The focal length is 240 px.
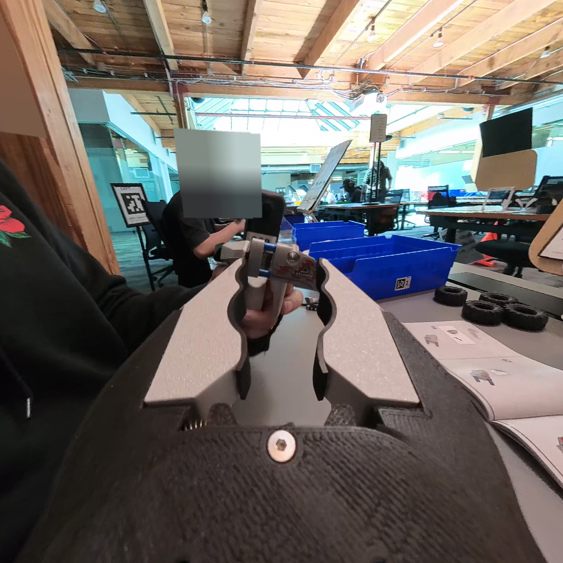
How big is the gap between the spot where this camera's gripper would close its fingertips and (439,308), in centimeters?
45.2

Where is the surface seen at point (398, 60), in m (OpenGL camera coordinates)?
(2.135, 4.052, -4.326)

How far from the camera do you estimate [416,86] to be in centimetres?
489.1

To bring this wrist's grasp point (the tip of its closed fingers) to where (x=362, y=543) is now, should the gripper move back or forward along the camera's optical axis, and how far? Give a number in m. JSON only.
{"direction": "back", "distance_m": 0.115}

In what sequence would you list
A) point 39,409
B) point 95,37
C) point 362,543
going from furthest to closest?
point 95,37
point 39,409
point 362,543

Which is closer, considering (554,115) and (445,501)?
(445,501)

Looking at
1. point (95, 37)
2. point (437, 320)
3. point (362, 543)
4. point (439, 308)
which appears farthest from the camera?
point (95, 37)

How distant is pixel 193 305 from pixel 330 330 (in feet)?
0.177

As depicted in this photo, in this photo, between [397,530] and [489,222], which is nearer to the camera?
[397,530]

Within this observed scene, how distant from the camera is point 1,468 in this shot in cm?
14.7

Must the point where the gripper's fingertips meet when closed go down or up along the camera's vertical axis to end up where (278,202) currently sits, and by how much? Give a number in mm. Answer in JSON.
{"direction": "up", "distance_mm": 82}

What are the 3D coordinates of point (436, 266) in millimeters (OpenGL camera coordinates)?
(354, 33, -539)

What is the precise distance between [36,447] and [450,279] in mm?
786

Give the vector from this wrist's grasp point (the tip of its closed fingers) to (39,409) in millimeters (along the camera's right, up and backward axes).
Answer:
(-186, -112, -29)

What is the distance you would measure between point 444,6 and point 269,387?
524.1cm

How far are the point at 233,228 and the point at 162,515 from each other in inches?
48.10

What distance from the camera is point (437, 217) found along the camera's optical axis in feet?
7.053

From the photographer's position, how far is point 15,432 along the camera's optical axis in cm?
16.2

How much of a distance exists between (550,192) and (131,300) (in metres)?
2.668

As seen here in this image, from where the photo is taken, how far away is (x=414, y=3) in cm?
332.5

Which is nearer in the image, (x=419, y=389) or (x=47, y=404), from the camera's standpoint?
(x=419, y=389)

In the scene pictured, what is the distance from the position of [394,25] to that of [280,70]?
1.885 m

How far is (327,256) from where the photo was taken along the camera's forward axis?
0.667 meters

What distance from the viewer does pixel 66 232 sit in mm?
605

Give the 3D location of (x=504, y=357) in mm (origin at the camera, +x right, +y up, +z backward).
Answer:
(304, -104, -322)

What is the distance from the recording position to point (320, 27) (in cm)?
360.2

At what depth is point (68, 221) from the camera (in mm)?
599
